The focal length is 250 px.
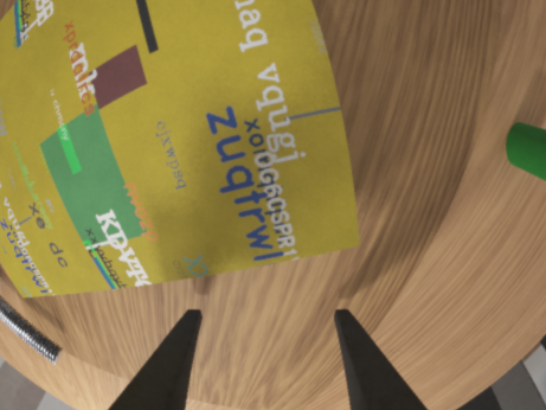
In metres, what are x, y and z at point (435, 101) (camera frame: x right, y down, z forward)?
(0.068, -0.045, 0.085)

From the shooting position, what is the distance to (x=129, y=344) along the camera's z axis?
0.150 m

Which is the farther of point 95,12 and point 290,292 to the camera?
point 290,292

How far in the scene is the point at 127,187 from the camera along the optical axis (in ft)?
0.265

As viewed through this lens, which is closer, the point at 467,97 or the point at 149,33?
the point at 149,33

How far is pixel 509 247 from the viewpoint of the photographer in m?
0.113

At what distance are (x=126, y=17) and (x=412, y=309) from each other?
199 mm

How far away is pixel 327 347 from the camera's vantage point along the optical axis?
0.143 meters

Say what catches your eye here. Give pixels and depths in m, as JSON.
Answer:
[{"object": "cylinder", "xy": [532, 155], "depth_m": 0.071}, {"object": "book", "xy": [155, 120], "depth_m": 0.072}, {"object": "bolt", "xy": [7, 312], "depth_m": 0.117}]

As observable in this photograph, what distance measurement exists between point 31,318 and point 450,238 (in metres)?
0.359

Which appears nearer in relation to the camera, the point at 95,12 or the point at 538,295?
the point at 95,12

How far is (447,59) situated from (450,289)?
0.129 meters

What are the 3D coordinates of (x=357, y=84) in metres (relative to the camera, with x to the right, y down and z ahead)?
(0.032, -0.046, 0.085)

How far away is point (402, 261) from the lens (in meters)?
0.116

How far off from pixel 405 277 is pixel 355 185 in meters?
0.063

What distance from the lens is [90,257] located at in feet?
0.307

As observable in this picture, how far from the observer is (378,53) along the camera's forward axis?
80mm

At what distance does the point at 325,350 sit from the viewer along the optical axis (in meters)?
0.144
